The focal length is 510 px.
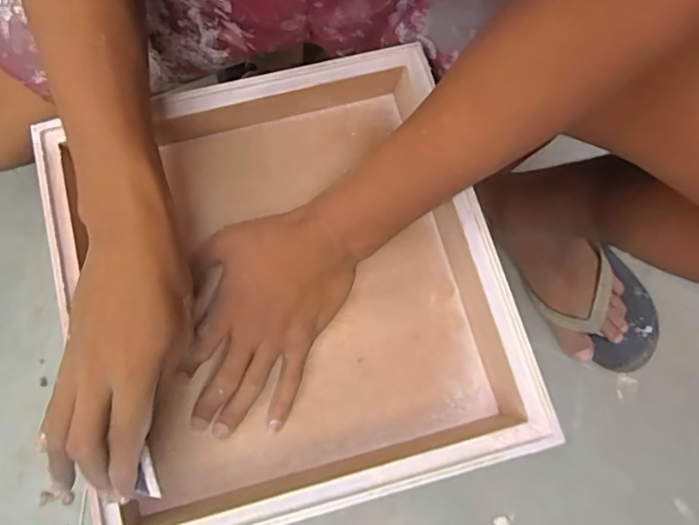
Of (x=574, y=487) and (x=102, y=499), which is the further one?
(x=574, y=487)

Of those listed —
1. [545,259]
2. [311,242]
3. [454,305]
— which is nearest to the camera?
[311,242]

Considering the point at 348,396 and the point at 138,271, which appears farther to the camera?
the point at 348,396

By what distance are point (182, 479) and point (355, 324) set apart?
0.173m

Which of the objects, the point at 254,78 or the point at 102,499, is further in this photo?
the point at 254,78

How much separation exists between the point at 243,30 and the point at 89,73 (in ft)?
0.597

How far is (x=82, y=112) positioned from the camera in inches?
11.43

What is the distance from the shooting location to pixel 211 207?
0.418 metres

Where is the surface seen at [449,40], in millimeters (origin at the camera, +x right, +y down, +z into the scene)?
(74, -170, 393)

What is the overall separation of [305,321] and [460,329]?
0.422 feet

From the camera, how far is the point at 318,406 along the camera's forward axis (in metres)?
0.398

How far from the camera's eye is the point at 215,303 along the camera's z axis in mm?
368

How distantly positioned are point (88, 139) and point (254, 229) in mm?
133

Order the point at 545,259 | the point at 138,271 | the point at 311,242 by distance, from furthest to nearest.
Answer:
the point at 545,259 > the point at 311,242 > the point at 138,271

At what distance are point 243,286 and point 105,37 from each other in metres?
0.190

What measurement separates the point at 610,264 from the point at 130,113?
562 millimetres

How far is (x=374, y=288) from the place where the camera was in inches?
16.50

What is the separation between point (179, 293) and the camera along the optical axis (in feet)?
1.015

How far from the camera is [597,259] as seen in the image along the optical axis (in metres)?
0.645

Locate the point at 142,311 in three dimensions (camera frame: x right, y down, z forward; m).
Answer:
(-0.123, 0.028, 0.288)

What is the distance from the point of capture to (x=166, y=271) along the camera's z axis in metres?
0.302

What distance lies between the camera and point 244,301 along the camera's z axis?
14.59 inches

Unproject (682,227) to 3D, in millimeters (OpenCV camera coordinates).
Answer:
(202, -24, 346)
